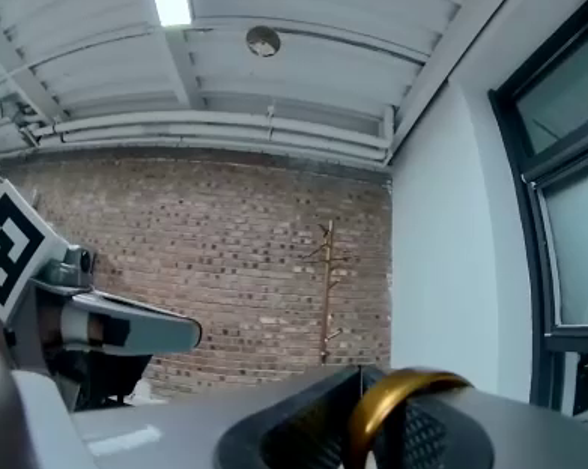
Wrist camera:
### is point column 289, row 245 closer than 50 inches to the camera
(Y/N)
N

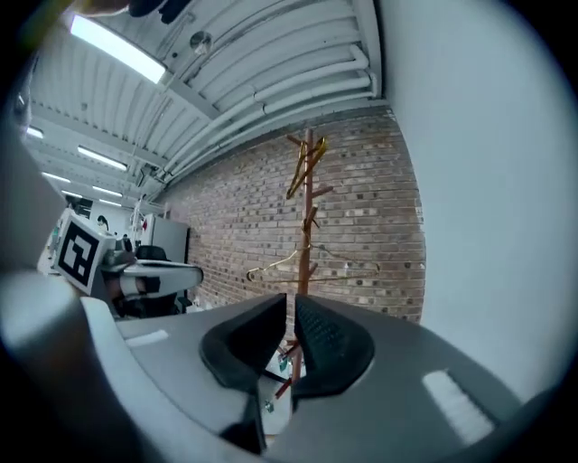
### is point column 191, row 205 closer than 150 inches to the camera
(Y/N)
Y

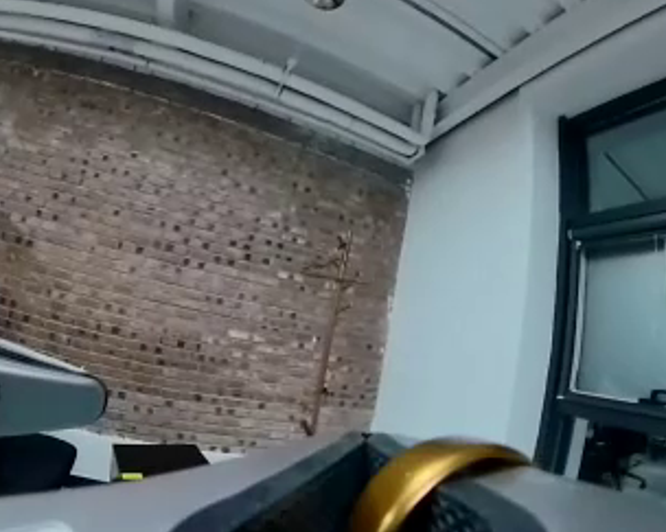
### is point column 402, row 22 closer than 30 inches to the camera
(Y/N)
N

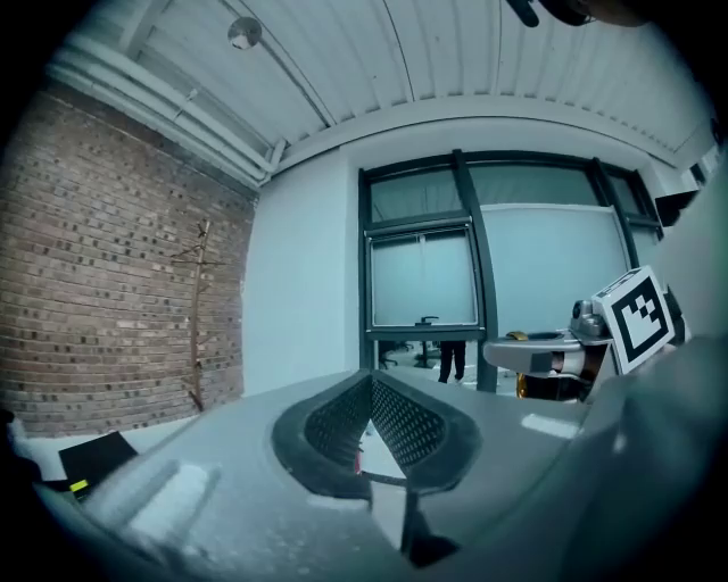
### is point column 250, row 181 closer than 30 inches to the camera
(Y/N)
N

